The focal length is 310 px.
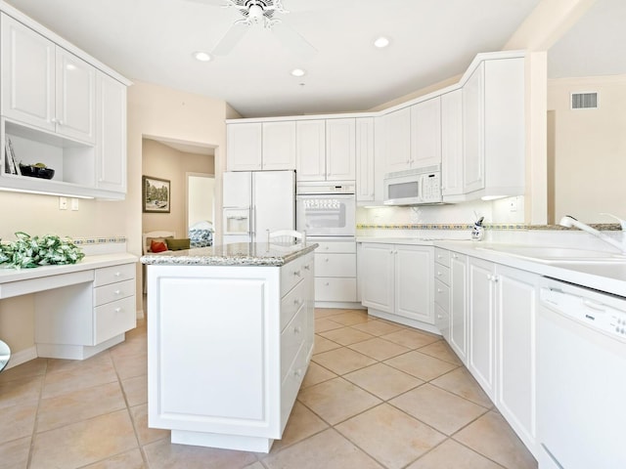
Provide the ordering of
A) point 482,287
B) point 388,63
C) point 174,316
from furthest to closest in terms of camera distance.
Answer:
point 388,63, point 482,287, point 174,316

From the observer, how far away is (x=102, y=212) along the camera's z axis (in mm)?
3133

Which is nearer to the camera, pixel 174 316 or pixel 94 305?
pixel 174 316

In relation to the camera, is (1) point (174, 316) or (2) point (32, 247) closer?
(1) point (174, 316)

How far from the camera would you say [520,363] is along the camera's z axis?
4.47 feet

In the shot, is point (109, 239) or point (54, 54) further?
point (109, 239)

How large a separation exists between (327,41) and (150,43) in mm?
1605

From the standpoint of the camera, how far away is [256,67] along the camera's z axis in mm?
3297

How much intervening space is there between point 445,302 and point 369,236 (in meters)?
1.70

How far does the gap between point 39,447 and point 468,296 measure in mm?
2453

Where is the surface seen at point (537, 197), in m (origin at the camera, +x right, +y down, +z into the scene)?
(1.75, -0.29, 2.44)

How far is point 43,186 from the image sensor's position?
2.26 meters

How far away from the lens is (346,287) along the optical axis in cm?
396

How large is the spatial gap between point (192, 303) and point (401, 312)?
2429 mm

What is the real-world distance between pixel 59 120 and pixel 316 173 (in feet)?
8.59

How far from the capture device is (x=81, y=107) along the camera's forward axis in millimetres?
2551

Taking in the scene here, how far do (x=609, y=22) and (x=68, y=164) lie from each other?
4553mm

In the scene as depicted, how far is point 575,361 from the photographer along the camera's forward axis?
0.98 metres

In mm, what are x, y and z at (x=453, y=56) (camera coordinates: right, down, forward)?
(1365, -1737, 3045)

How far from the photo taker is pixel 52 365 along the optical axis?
239cm

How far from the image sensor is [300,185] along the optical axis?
4117 millimetres

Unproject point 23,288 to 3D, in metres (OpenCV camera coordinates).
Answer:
(-1.77, 0.33, 1.92)

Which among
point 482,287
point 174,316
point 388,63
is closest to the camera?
point 174,316
